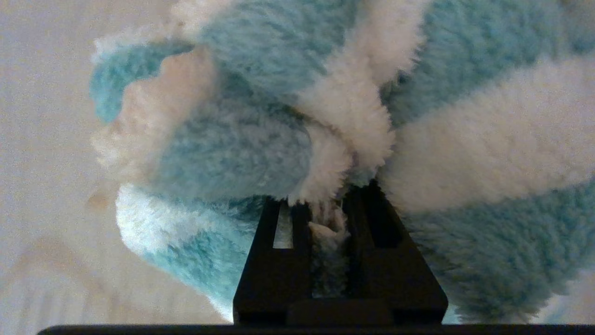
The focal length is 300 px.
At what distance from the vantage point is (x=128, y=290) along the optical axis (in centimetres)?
15.0

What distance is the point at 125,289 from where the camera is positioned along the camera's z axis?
0.494 feet

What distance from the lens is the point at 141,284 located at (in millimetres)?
150

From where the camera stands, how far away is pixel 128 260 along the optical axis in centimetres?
15.0

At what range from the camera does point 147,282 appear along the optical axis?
0.493ft

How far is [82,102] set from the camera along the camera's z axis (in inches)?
6.06

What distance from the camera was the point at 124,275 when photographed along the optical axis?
0.150m

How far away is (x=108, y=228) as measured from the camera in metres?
0.150
